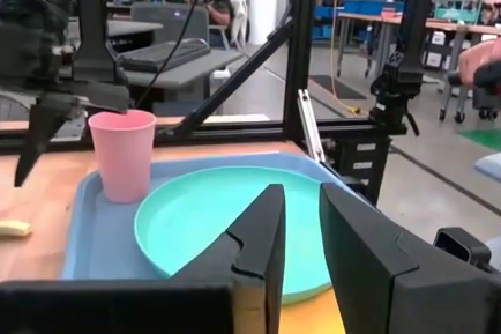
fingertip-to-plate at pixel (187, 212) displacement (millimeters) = left: 106 / down: 199 / forward: 305
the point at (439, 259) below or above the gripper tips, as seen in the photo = below
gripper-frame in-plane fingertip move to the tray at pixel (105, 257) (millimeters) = left: 178 / down: 204
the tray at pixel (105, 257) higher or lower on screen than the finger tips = lower
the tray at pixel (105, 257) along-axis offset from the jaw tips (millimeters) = 225
